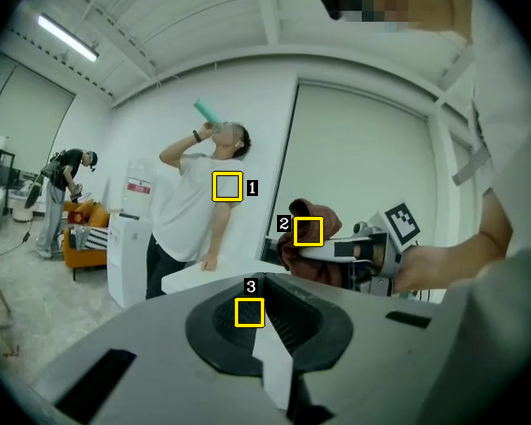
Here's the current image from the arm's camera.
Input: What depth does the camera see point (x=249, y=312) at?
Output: Looks like 0.085 m.
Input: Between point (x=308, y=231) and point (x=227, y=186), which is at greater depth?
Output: Point (x=227, y=186) is the more distant one.
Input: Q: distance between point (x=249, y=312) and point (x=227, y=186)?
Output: Estimated: 0.727 m.
